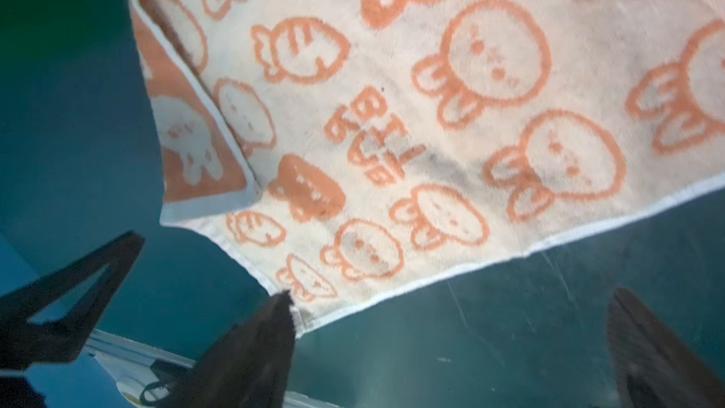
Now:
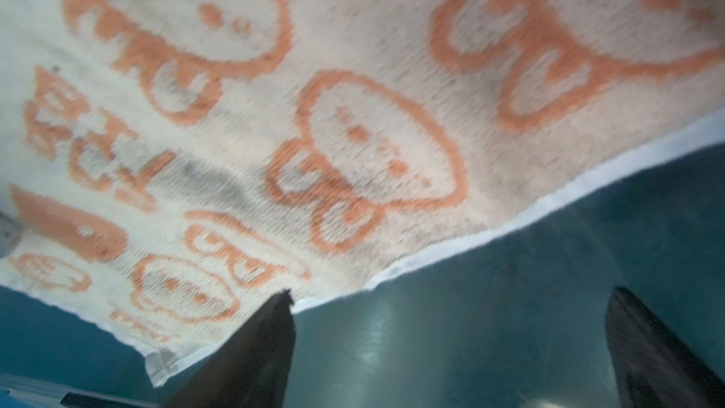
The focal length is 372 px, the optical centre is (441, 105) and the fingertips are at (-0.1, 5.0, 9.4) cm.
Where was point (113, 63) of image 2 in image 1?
[429, 91]
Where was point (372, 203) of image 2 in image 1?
[550, 192]
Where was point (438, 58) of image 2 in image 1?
[628, 110]
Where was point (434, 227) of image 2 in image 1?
[584, 213]
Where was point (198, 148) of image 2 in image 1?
[445, 145]
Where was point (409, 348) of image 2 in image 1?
[525, 319]
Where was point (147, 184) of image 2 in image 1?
[404, 164]
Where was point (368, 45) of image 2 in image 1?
[592, 100]
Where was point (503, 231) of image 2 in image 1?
[636, 217]
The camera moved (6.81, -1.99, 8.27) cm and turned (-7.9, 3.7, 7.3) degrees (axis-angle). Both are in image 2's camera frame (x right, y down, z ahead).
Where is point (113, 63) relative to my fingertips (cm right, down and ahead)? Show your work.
Match in image 1: (429, 91)
Lens distortion: small
With the camera's turn undone = (429, 91) rotated by (7.9, -3.7, -7.3) degrees = (400, 42)
Shift in x = 400 - 113 = 287 px
Pixels from centre = 400 - 441 = -41 px
Depth = (focal length × move right - pixels from centre × move ahead) / shift = (372 × 6.81 - (-41) × 8.27) / 287 = (2533.32 - (-339.07)) / 287 = 2872.39 / 287 = 10.0 cm
Right of the camera ≈ -8.9 cm
Down from the camera ≈ -1.0 cm
Offset = (right, down, depth) - fingertips = (-8.9, -1.0, 10.0) - (-0.1, 5.0, 9.4) = (-8.8, -6.0, 0.6) cm
If I closed now, would that point be between the fingertips? no
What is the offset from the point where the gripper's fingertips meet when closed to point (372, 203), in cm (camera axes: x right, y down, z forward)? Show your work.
Match in image 1: (550, 192)
Lens distortion: small
With the camera's turn undone = (550, 192) rotated by (7.9, -3.7, -7.3) degrees = (529, 126)
Shift in x = 529 - 372 = 157 px
Pixels from centre = 529 - 441 = 88 px
Depth = (focal length × move right - pixels from centre × move ahead) / shift = (372 × 6.81 - 88 × 8.27) / 157 = (2533.32 - 727.76) / 157 = 1805.56 / 157 = 11.5 cm
Right of the camera = (x - centre x) × depth / focal length = (372 - 441) × 11.5 / 372 = -2.1 cm
Down from the camera = (y - centre y) × depth / focal length = (203 - 105) × 11.5 / 372 = 3.0 cm
Offset = (right, down, depth) - fingertips = (-2.1, 3.0, 11.5) - (-0.1, 5.0, 9.4) = (-2.0, -2.0, 2.1) cm
If I closed now, would that point be between the fingertips? no
